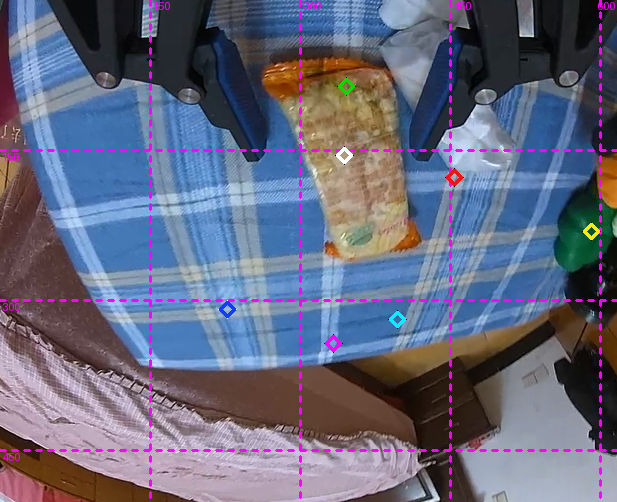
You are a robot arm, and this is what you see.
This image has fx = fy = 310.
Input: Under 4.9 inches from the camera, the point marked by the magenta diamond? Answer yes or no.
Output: No.
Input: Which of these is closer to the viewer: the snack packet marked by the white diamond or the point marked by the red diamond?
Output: The snack packet marked by the white diamond.
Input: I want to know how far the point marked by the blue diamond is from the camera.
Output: ~7.7 inches.
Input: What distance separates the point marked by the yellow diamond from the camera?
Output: ~6.4 inches.
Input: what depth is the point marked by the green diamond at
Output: ~3.9 inches.
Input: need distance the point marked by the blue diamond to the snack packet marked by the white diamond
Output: ~5.1 inches.
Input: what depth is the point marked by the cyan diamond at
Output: ~9.0 inches.
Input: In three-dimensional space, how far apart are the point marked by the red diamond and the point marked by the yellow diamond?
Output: ~5.8 inches.
